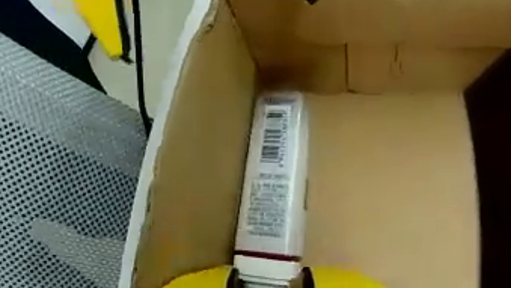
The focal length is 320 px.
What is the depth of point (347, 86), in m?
0.171
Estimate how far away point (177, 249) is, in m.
0.095
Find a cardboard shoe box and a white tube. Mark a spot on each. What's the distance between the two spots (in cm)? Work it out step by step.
Cardboard shoe box: at (502, 160), depth ~ 13.6 cm
White tube: at (269, 246), depth ~ 12.4 cm
Difference in the image plane ~ 13.0 cm
Depth difference = 13.6 - 12.4 = 1.2 cm
Total distance = sqrt(difference in the image plane**2 + depth difference**2) = sqrt(13.0**2 + 1.2**2) = 13.1 cm
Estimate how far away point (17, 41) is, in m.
0.143
